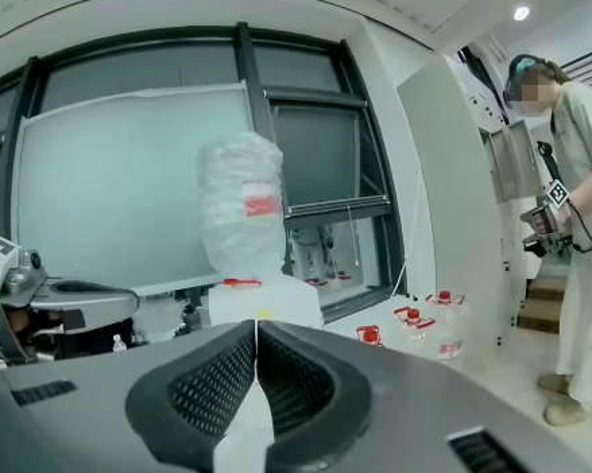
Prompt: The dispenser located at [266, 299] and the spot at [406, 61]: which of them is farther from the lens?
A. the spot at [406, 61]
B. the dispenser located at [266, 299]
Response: A

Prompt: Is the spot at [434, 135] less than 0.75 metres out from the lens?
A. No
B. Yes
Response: A

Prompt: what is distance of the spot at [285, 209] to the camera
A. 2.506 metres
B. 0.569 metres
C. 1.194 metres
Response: C

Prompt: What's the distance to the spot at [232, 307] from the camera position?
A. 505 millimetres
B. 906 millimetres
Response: A

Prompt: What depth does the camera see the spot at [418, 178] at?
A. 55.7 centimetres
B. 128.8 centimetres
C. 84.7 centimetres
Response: B

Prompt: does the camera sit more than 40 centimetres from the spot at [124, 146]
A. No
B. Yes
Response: B

